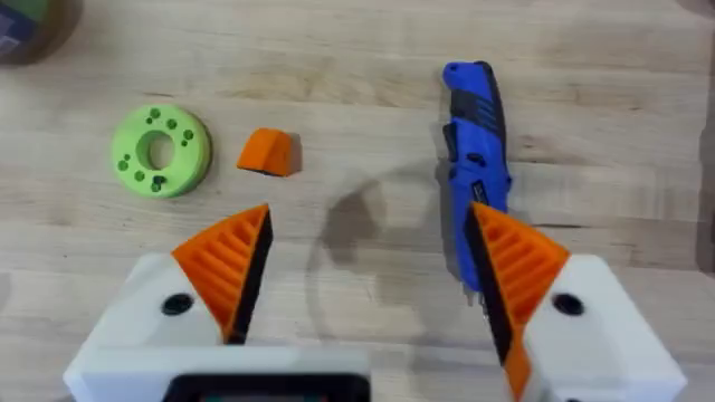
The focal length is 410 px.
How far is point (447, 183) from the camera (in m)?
0.392
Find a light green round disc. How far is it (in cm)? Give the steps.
Position in the image: (154, 121)
Edge pixels: (112, 151), (210, 151)
Apparent span = 210 − 112 = 98 px
Real span ≈ 9.1 cm
Depth = focal length × real span / apparent span = 410 × 9.1 / 98 = 38.1 cm
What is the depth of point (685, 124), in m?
0.385
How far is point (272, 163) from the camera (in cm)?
33.2
